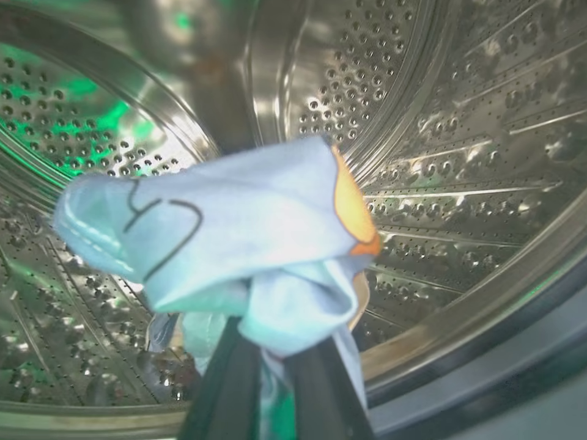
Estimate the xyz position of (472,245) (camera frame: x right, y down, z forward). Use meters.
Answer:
(0.133, 0.019, 0.228)

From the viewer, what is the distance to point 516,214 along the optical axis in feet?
0.685

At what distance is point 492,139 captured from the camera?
0.755 feet

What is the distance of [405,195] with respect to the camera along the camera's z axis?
28.5 centimetres

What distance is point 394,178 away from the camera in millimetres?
304

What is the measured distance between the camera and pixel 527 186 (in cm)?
20.5

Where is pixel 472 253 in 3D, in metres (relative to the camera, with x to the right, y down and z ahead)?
(0.131, 0.025, 0.225)

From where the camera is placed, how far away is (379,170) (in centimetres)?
32.0

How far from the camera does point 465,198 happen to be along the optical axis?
0.790 ft

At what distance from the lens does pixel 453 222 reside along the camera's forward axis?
243 millimetres

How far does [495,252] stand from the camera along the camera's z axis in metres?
0.213
